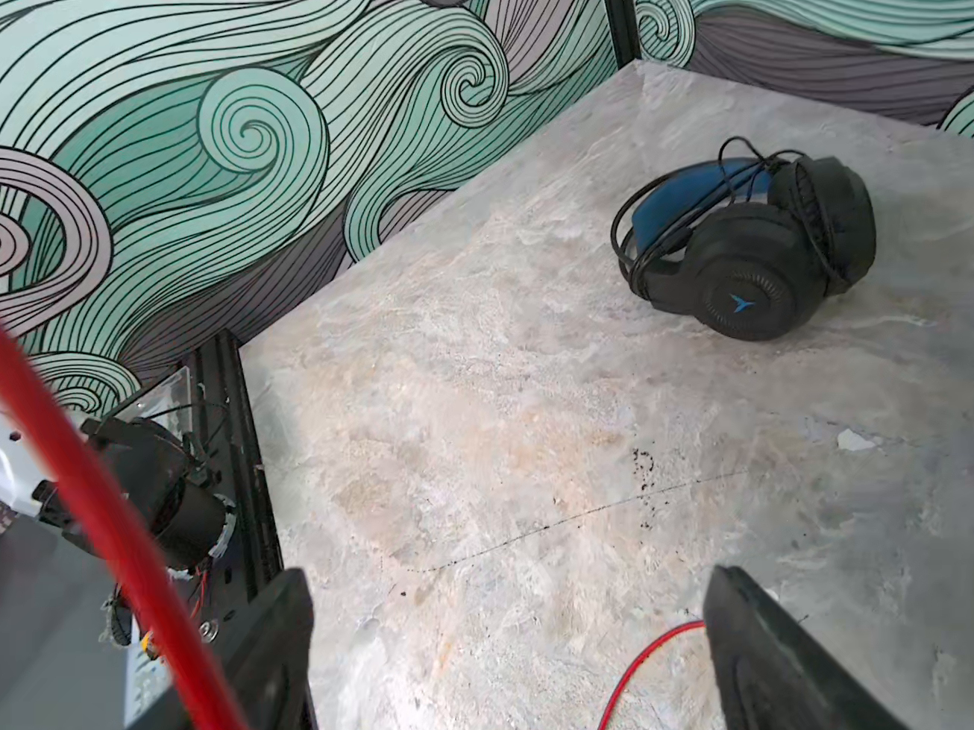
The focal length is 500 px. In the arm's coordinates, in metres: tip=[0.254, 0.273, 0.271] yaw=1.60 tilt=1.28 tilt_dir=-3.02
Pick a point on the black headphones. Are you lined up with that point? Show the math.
Black headphones: at (778, 253)
Where the gripper would land if lowered vertically: below the picture
Gap right in the picture ≈ 0.145 m
Gap up in the picture ≈ 0.239 m
Picture right, in the arm's axes = (cos(yaw), sin(yaw)) = (cos(1.60), sin(1.60)) = (-0.029, 1.000)
Picture up, in the arm's axes = (-sin(yaw), cos(yaw)) = (-1.000, -0.029)
Move = gap right × picture right + gap up × picture up = 0.145 × (-0.029, 1.000) + 0.239 × (-1.000, -0.029) = (-0.243, 0.138) m
Goal = tip + move = (0.254, 0.273) + (-0.243, 0.138) = (0.011, 0.411) m
Distance to move = √((-0.243)² + 0.138²) = 0.279 m
Lined up (within 0.02 m)? 0.279 ≥ 0.02, so no
